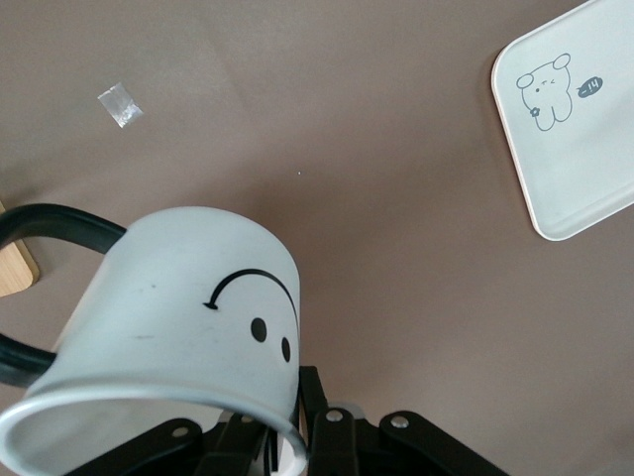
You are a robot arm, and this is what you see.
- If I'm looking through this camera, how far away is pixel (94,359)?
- 10.4 centimeters
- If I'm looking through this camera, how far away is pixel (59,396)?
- 9.7 centimeters
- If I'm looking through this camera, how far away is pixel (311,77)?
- 34.0 centimeters
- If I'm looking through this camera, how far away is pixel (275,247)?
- 16.3 centimeters
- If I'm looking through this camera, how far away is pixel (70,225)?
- 14.0 centimeters
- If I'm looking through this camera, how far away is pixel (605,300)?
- 47.0 centimeters
